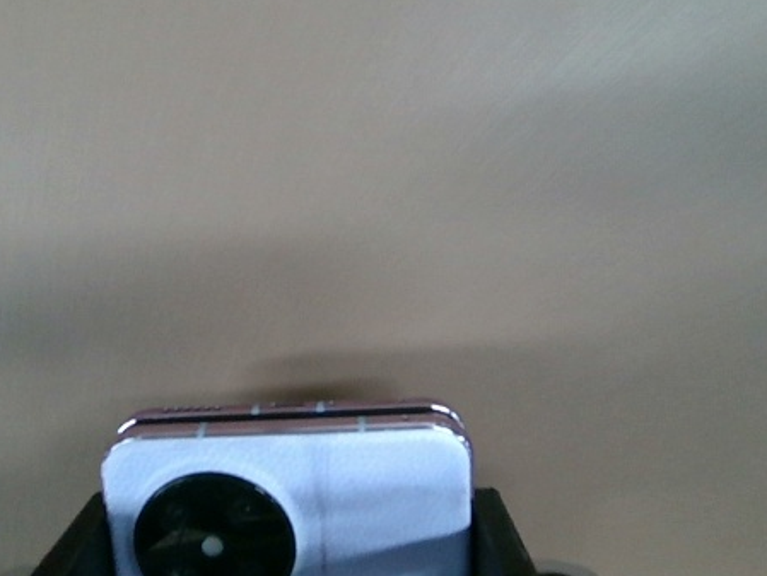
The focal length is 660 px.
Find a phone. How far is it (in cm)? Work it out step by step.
Location: (292, 537)
Opposite edges: (113, 543), (468, 535)
Size in the image = sqrt((468 - 113)**2 + (543 - 535)**2) = 355 px
Actual size ~ 7.1 cm
Depth = focal length * actual size / size in the image = 660 * 7.1 / 355 = 13.2 cm
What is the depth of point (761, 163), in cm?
17.4
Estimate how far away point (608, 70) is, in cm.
17.0
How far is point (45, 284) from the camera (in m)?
0.177
